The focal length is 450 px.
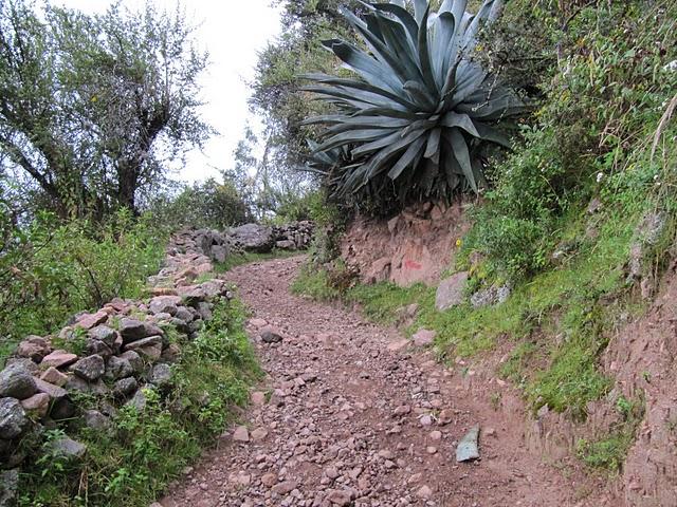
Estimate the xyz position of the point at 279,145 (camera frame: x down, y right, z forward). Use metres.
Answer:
(-2.27, -1.23, 9.47)

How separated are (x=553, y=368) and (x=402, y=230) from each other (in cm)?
290

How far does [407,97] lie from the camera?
167 inches

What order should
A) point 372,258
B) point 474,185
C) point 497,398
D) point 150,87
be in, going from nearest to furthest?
point 497,398
point 474,185
point 372,258
point 150,87

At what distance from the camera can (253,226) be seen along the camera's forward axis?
10.6 metres

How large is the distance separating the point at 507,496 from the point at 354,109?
13.1 feet

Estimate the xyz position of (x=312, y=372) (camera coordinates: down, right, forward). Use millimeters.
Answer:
(872, -190, 3307)

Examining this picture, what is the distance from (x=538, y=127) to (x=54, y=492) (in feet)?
12.7

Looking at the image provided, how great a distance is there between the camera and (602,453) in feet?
6.03

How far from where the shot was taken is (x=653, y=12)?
2244mm

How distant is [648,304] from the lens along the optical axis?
201cm

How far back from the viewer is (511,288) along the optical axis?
3201mm

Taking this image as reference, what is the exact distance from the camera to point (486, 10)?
4.15 m

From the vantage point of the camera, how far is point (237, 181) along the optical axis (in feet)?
45.5

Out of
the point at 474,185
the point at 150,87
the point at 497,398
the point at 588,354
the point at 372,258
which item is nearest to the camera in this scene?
the point at 588,354

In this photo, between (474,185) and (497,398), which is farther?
(474,185)

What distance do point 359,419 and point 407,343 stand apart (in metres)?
1.15

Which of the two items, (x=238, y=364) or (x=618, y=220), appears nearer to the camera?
(x=618, y=220)

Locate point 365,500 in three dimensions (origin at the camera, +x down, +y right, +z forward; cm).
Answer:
(114, 12, 208)

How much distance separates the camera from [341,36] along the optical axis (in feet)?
26.5

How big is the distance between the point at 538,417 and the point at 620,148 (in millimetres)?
1476

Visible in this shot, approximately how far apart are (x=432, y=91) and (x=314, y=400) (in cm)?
290

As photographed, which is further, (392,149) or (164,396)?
(392,149)
